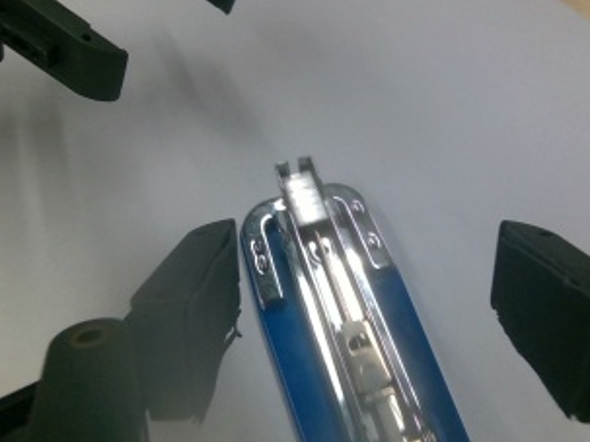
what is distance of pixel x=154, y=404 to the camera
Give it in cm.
Around 7.1 cm
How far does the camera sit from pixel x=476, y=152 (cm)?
Around 21.0 cm
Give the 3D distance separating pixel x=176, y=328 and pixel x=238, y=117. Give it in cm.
Around 18.8 cm
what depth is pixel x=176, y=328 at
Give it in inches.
Around 2.7 in
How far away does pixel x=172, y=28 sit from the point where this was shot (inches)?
Around 11.9 in
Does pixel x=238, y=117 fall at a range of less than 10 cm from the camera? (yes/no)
No
